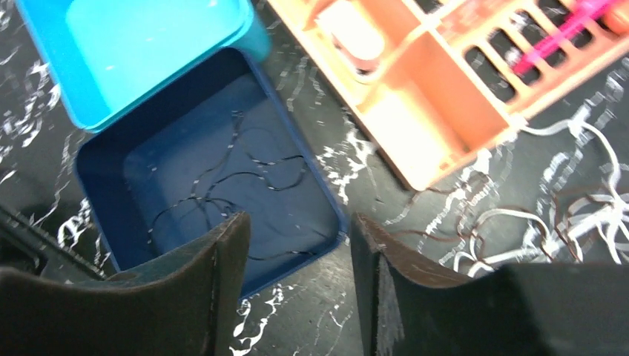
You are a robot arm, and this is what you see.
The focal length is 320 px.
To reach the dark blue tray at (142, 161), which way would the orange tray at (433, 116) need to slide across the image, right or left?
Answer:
Left
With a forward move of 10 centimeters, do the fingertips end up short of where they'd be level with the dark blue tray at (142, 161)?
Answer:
Yes
